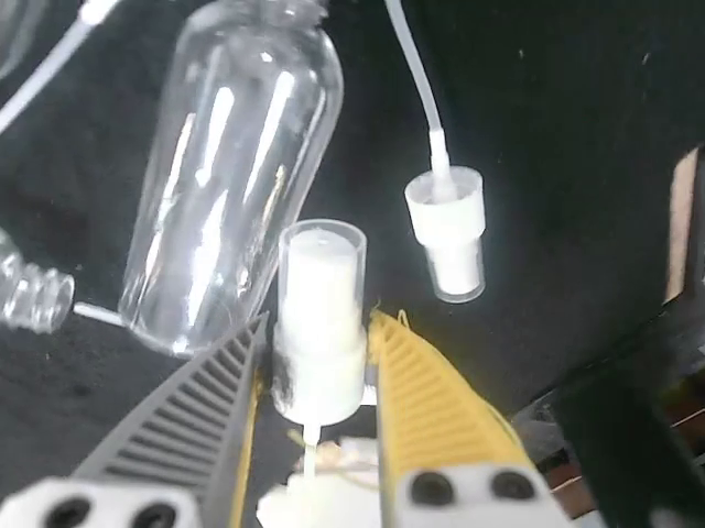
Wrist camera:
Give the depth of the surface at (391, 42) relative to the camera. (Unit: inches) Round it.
about 6in

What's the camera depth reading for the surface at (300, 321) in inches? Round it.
about 4in

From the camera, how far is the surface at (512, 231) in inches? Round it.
about 7in

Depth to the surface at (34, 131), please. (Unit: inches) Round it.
about 6in

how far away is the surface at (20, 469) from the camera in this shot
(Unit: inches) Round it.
about 10in

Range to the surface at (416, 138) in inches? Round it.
about 6in

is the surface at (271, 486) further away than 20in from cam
nope

